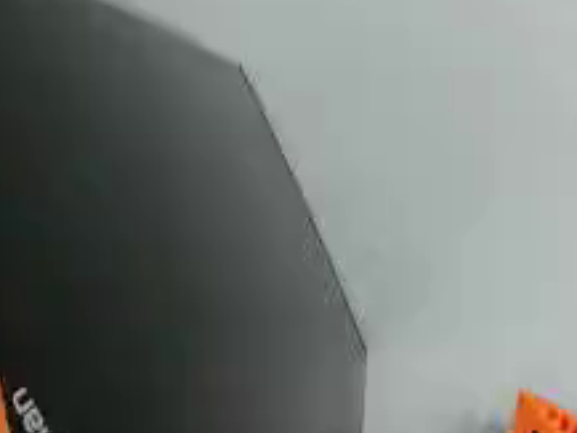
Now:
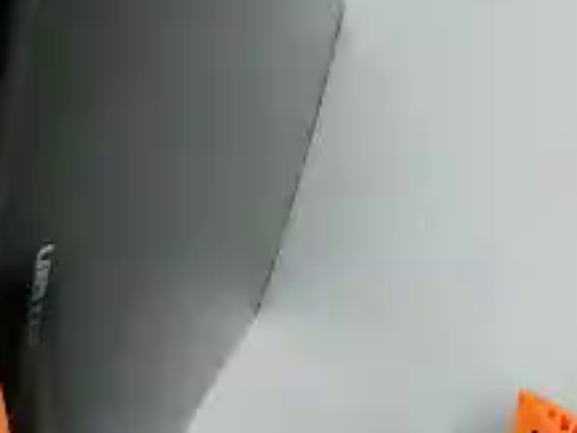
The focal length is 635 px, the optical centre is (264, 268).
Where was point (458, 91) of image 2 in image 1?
[364, 130]
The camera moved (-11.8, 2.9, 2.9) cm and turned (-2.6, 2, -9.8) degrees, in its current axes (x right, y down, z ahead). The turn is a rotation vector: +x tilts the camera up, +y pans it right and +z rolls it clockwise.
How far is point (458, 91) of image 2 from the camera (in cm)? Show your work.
In image 1: (364, 130)
Lens distortion: small
Without the rotation = (364, 130) rotated by (2.6, -2, 9.8) degrees = (367, 118)
Disparity in x = 367 - 458 = -91 px
Pixels from centre = 367 - 264 = 103 px
Depth = (focal length * move right - pixels from centre * move ahead) / disparity = (635 * (-11.8) - 103 * 2.9) / (-91) = (-7493 - 298.7) / (-91) = -7791.7 / (-91) = 85.6 cm
